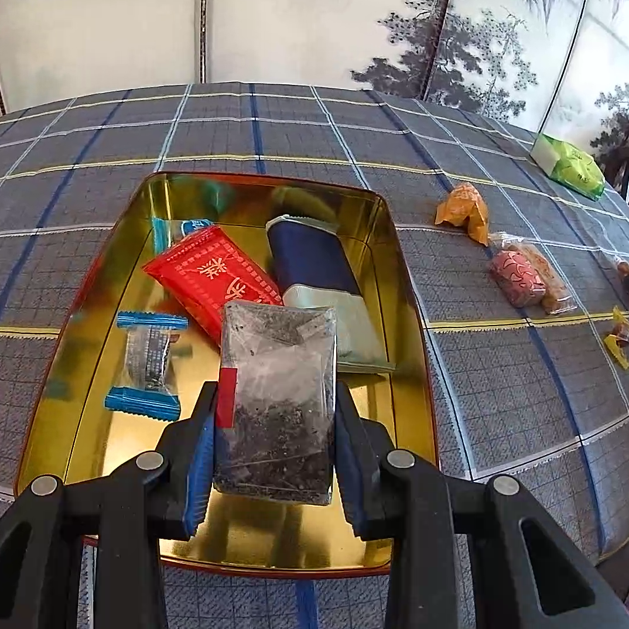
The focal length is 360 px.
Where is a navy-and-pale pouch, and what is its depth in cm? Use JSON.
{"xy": [318, 277], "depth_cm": 22.5}
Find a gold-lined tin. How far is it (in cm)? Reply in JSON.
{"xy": [401, 277], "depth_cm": 20.5}
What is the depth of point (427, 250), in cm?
29.0
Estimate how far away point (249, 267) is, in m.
0.23
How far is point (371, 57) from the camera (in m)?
0.63
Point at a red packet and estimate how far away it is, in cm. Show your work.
Pixel: (213, 277)
Edges: (185, 311), (245, 253)
Apparent size = √((245 - 185)² + (311 - 253)²) = 83 px
Physical size ≈ 5.4 cm
Depth = focal length · physical size / apparent size = 360 · 5.4 / 83 = 23.4 cm
